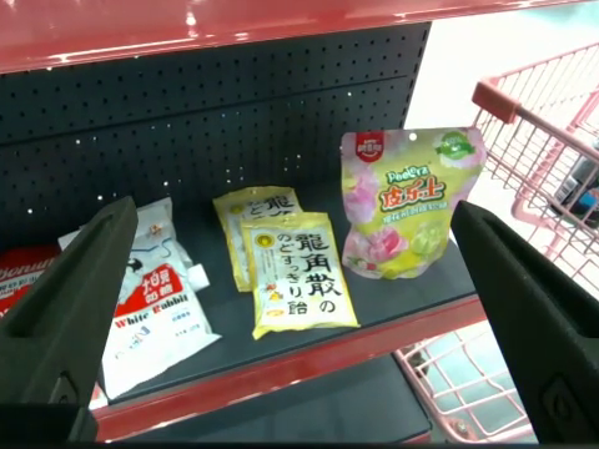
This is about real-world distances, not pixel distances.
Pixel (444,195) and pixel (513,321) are 42.8cm apart.
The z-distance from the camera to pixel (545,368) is 9.0cm.
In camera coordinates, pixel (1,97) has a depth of 44.4cm.
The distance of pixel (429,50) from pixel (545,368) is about 67.5cm.
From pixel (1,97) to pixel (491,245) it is 53.4cm.
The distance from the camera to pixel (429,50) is 67.1cm.
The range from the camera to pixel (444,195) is 50.9cm.
